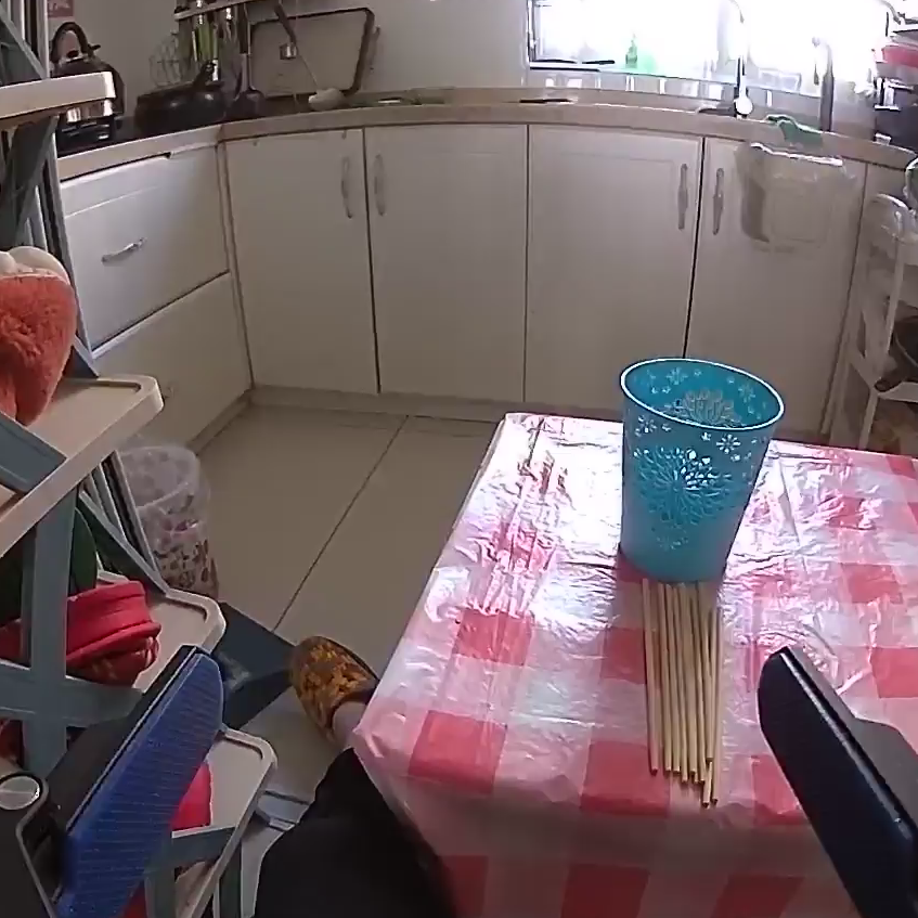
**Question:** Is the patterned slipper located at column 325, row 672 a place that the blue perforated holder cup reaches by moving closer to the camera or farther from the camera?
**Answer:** farther

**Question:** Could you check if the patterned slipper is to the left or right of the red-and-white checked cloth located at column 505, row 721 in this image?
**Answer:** left

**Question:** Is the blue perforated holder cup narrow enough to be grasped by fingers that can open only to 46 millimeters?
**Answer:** nope

